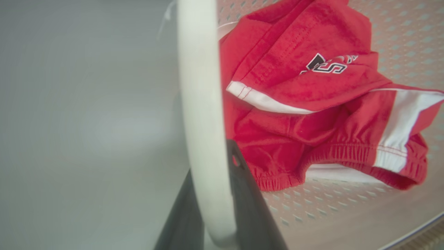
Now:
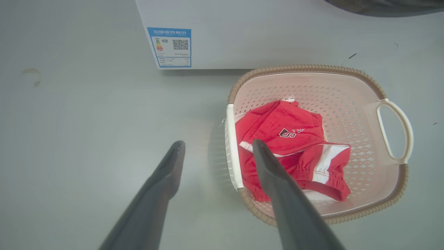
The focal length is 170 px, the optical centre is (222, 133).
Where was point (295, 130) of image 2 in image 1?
[344, 58]
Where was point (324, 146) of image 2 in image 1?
[399, 93]
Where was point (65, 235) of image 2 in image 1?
out of view
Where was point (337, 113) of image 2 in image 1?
[404, 30]
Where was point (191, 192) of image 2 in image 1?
[145, 174]
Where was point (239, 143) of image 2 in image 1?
[226, 87]
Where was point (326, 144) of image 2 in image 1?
[402, 90]
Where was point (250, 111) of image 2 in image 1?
[249, 15]
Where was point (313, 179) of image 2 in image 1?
[377, 162]
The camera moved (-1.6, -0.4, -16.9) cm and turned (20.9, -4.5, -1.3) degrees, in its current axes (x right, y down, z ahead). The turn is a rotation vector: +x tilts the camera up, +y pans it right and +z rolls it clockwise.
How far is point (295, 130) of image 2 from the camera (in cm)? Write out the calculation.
In image 1: (344, 58)
Lens distortion: small
Without the rotation = (344, 58) rotated by (-20.9, 4.5, 1.3) degrees = (355, 125)
Disparity in x = 355 - 295 = 60 px
Pixels from centre = 355 - 222 = 133 px
Depth = (focal length * move right - pixels from centre * move ahead) / disparity = (170 * (-1.6) - 133 * (-16.9)) / 60 = (-272 - (-2247.7)) / 60 = 1975.7 / 60 = 32.9 cm
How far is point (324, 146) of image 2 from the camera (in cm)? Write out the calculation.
In image 1: (399, 93)
Lens distortion: too large to triangulate
Estimated depth: about 30.0 cm
